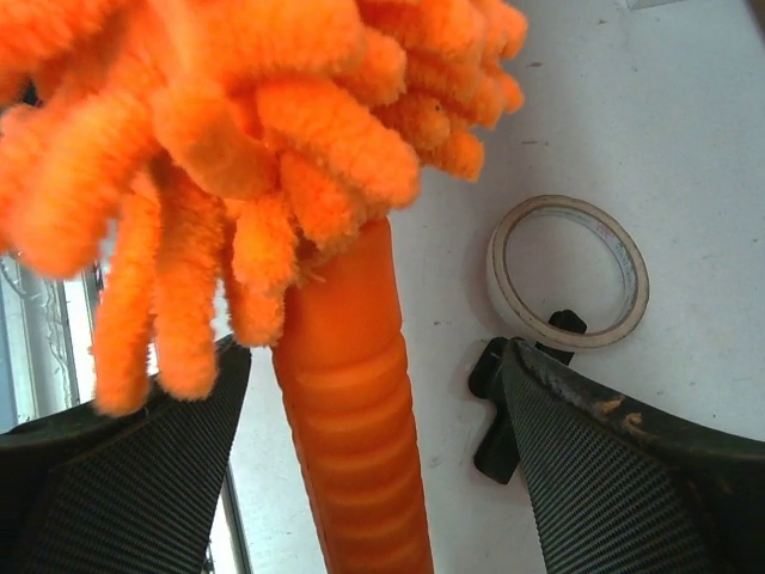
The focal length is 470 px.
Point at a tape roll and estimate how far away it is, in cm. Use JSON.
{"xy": [558, 206], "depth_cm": 28.0}
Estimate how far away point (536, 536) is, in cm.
24.7
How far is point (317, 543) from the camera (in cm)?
23.6
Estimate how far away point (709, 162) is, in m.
0.305
